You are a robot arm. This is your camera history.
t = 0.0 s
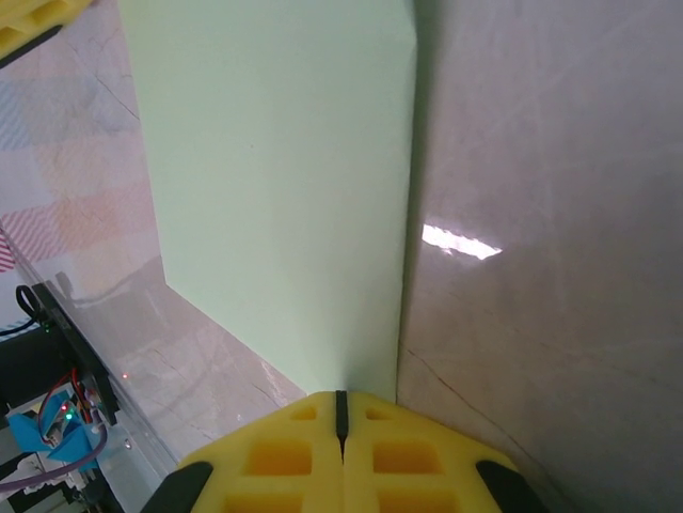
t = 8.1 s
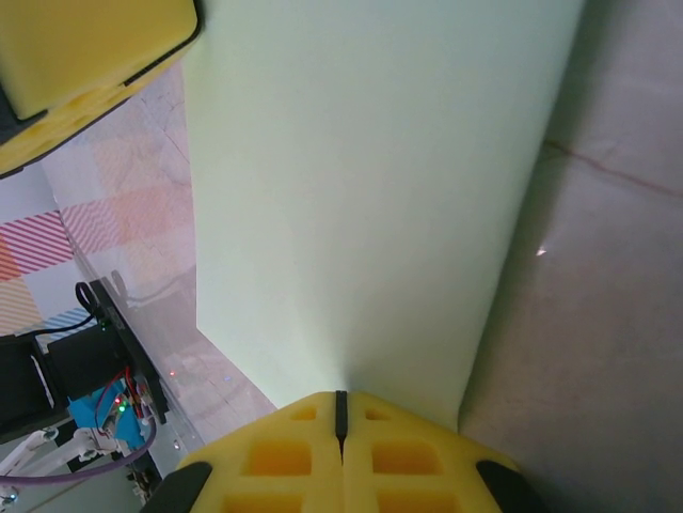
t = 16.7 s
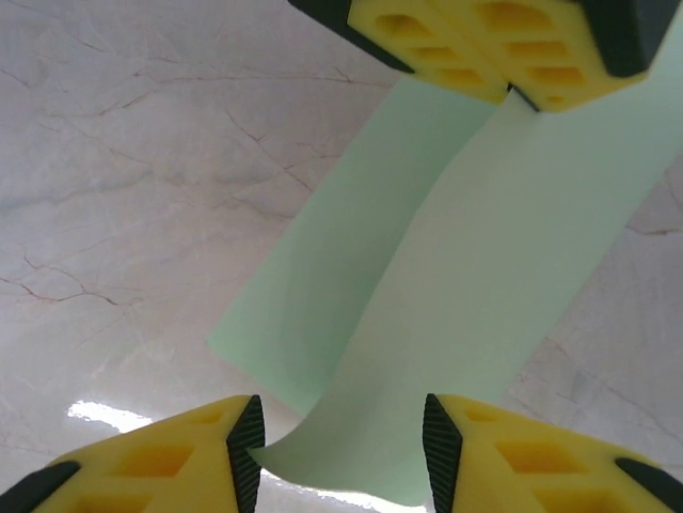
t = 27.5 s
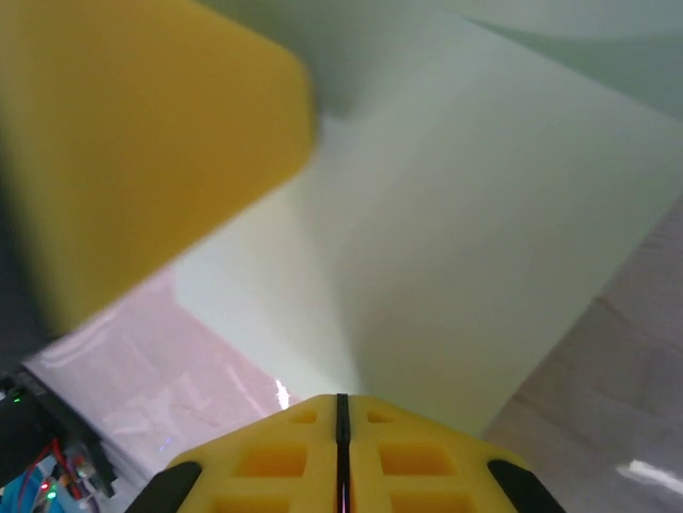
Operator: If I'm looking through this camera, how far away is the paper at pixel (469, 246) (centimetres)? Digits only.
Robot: 7
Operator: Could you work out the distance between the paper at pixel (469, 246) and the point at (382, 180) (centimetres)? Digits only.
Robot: 2
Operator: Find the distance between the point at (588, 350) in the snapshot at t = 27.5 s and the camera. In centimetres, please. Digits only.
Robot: 6
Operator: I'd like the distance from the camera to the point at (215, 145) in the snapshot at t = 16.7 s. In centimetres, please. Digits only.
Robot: 15
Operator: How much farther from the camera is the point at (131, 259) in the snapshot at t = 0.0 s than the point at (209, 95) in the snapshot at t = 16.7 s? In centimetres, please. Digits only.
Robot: 3
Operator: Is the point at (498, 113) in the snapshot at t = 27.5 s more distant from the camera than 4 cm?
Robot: Yes
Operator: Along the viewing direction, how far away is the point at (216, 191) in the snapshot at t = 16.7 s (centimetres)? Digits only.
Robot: 15
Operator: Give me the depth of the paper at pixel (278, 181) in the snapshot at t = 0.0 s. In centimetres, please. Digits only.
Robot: 8
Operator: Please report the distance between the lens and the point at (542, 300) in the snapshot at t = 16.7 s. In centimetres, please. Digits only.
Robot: 14
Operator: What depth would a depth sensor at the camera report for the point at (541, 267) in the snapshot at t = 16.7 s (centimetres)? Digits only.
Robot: 14
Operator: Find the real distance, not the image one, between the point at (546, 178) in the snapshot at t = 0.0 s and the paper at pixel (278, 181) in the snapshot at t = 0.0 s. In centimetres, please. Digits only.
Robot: 5
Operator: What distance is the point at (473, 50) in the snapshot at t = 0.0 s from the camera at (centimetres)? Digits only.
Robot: 5
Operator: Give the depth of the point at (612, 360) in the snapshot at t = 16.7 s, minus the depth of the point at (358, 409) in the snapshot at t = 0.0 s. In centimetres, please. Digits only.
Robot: 7
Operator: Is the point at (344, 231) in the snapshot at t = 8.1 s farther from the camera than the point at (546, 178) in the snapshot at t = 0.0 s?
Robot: Yes
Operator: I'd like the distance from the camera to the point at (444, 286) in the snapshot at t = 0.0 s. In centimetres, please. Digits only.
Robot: 6
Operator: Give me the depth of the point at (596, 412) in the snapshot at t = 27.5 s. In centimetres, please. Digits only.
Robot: 6
